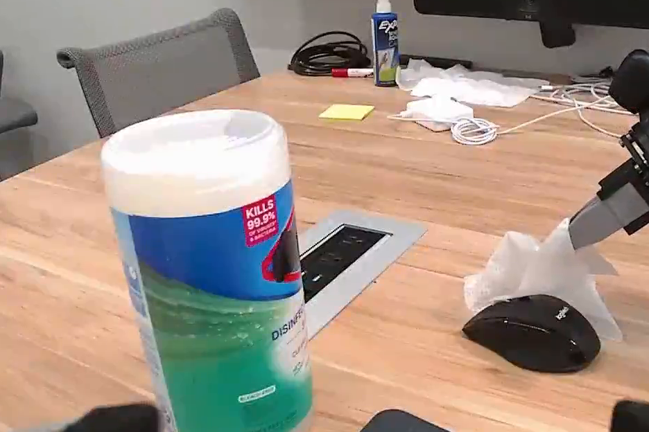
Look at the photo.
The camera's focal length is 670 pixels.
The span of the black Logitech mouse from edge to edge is 6.1 cm.
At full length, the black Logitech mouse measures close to 8.7 cm.
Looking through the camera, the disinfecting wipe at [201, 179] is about 34.6 cm away.
